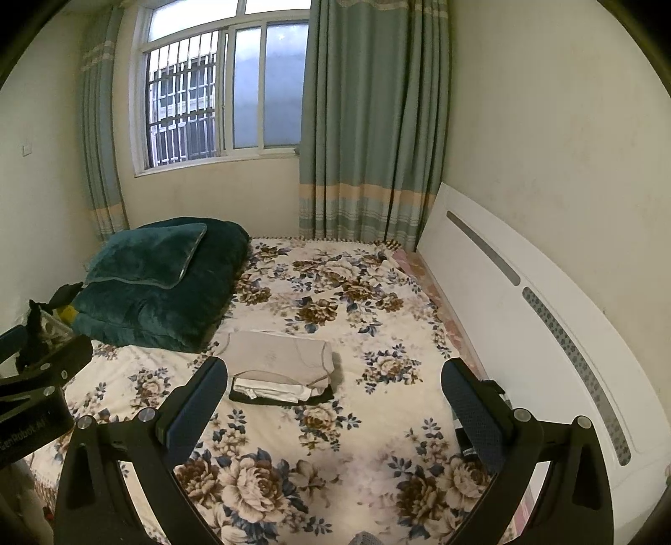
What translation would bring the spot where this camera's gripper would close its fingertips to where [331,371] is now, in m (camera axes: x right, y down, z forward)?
(-0.005, 0.195, 0.509)

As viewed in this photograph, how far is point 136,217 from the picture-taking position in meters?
1.54

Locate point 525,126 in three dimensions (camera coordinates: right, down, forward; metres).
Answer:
(0.691, -0.551, 0.607)

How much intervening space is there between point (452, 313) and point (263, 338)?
790 millimetres

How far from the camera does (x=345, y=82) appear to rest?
112.4 cm

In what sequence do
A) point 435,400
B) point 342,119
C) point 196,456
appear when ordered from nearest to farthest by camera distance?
point 196,456 → point 435,400 → point 342,119

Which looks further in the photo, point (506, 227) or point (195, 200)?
point (195, 200)

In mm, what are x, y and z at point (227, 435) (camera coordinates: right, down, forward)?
(-284, 420, 570)

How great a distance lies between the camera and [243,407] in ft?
2.15

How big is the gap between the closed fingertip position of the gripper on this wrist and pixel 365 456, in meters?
0.60

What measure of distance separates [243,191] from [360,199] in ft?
2.40

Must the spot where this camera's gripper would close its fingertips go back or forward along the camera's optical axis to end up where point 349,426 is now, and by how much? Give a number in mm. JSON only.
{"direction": "forward", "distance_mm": 499}

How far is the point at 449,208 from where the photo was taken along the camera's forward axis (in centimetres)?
121.3

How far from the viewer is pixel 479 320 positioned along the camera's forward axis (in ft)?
2.90

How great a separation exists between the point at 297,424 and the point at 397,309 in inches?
23.16

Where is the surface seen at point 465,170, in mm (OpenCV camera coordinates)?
(653, -541, 1070)

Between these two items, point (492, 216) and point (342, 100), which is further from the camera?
point (342, 100)

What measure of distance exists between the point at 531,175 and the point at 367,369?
860 millimetres

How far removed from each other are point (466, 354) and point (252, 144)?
5.460ft

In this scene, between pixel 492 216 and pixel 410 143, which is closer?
pixel 492 216

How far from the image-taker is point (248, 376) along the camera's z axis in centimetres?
60.6

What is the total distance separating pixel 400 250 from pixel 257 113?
4.019 feet

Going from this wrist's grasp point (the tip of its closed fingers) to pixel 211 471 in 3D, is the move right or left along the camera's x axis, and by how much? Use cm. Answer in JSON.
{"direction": "left", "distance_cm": 31.0}

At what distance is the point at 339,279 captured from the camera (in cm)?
114.4

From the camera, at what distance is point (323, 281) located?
3.693ft

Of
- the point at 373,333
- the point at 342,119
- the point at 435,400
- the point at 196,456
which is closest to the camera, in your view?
the point at 196,456

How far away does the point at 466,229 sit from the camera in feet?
3.45
